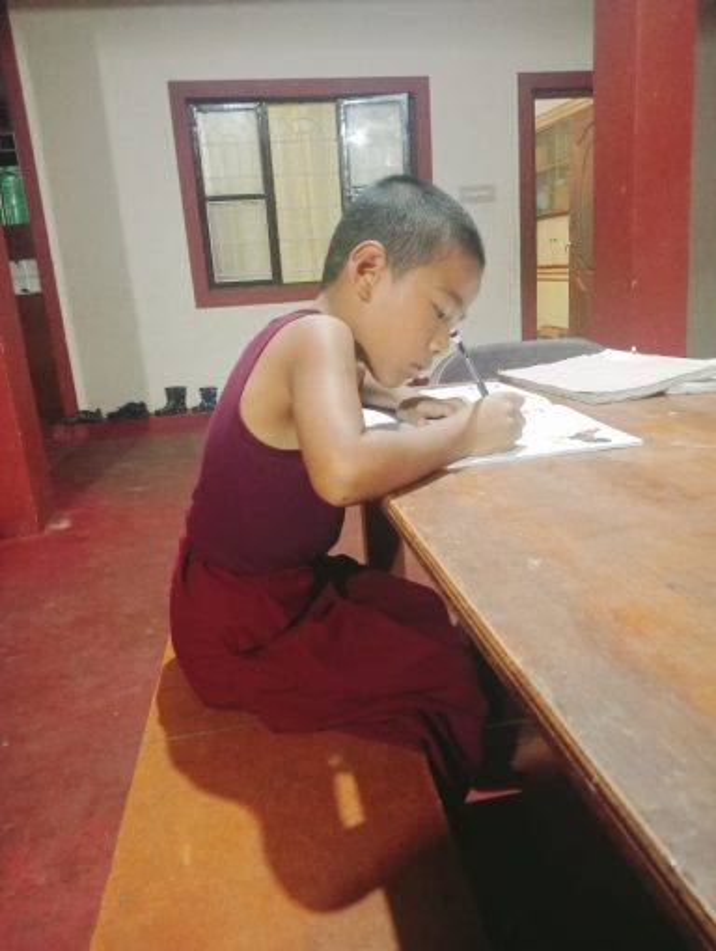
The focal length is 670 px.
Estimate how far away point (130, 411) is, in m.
4.63
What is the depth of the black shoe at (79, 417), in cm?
461.3
